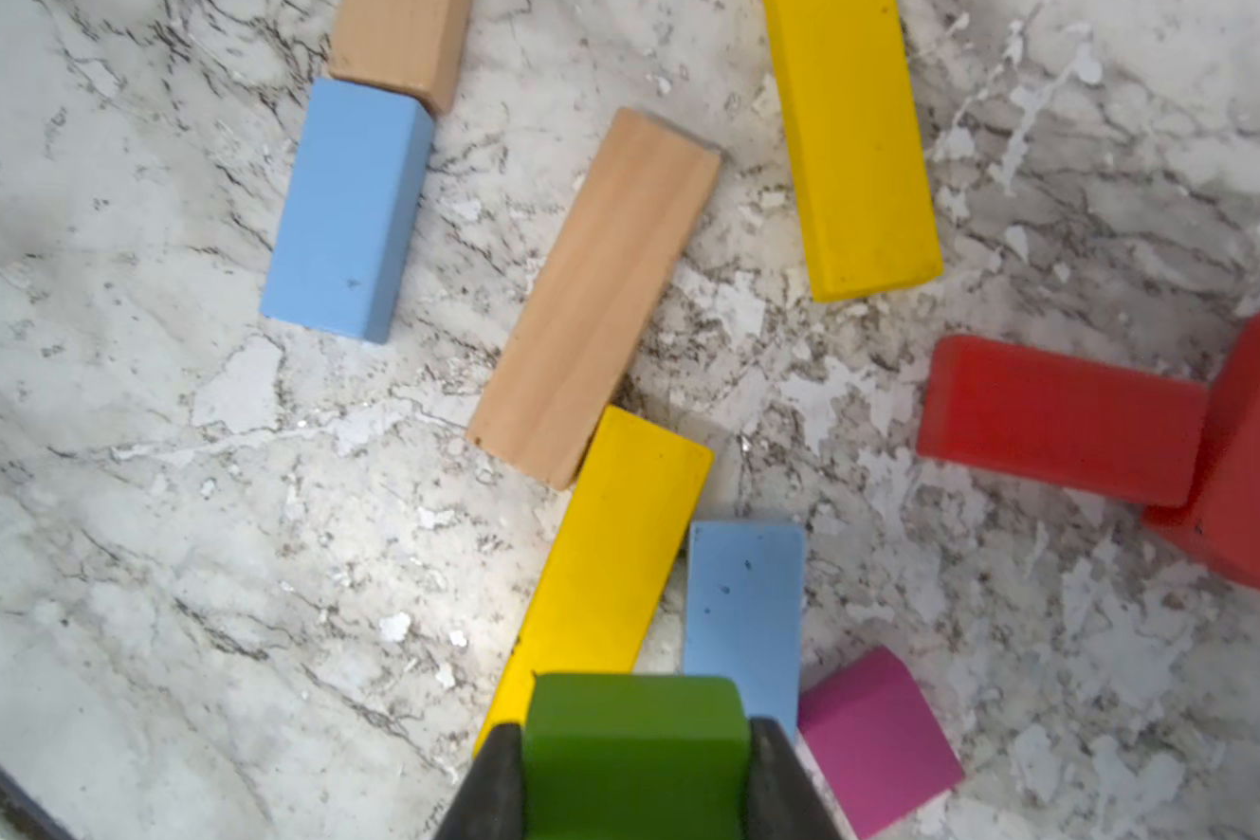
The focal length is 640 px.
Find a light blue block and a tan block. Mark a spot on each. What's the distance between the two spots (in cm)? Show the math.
Light blue block: pixel (362, 154), depth ~ 16.5 cm
Tan block: pixel (653, 173), depth ~ 16.3 cm
Offset across the image ~ 7.6 cm
Depth offset = 16.5 - 16.3 = 0.2 cm
Distance = sqrt(offset across the image**2 + depth offset**2) = sqrt(7.6**2 + 0.2**2) = 7.6 cm
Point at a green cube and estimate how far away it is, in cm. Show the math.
Location: (634, 746)
Edges: (525, 810), (742, 815)
Span in pixels = sqrt((742 - 525)**2 + (815 - 810)**2) = 217 px
Actual span ~ 2.7 cm
Distance from the camera = focal length * actual span / span in pixels = 640 * 2.7 / 217 = 8.0 cm
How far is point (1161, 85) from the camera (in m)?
0.173
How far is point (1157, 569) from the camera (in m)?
0.168
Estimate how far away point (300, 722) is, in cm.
17.6
